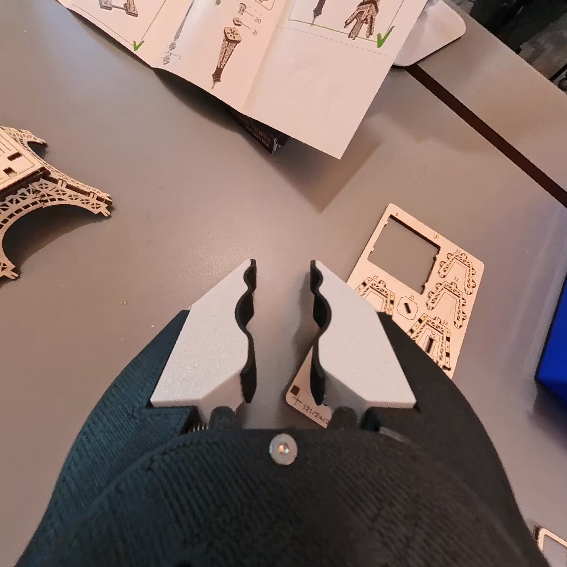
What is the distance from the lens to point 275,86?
15.8cm

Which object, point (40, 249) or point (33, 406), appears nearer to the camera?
point (33, 406)

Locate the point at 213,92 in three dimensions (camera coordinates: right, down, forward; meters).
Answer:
(-0.050, -0.135, 0.168)

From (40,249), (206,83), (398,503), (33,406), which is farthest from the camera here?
(206,83)

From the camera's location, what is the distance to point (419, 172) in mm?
209

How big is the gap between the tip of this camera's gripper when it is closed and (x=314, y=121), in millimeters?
89

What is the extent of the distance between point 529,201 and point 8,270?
395mm

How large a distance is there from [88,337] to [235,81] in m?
0.187

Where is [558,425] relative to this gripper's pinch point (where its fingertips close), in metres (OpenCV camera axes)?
(0.189, 0.112, 0.011)

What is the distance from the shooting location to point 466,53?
28.0cm

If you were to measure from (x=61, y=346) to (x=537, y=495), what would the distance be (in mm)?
289

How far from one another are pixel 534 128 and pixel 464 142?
0.355 feet

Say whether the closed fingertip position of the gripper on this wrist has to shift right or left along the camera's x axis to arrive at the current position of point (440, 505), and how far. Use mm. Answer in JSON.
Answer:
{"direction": "right", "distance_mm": 28}

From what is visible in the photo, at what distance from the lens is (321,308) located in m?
0.103

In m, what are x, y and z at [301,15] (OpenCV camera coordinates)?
(0.011, -0.165, 0.146)

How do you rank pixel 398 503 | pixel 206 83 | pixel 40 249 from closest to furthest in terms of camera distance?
pixel 398 503, pixel 40 249, pixel 206 83

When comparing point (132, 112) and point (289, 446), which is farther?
point (132, 112)

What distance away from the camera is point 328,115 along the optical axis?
145mm

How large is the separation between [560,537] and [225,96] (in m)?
0.350

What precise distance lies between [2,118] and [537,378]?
40.1cm

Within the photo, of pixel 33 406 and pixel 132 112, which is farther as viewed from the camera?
pixel 132 112

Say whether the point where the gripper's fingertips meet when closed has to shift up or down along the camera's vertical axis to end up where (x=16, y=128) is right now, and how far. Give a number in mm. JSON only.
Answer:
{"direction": "up", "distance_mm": 85}

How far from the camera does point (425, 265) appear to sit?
0.597ft

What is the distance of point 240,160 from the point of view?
0.583ft

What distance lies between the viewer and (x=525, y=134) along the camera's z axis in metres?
0.255

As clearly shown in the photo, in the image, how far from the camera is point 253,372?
0.076m

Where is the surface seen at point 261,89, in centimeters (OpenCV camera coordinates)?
(-1.5, -13.2, 16.2)
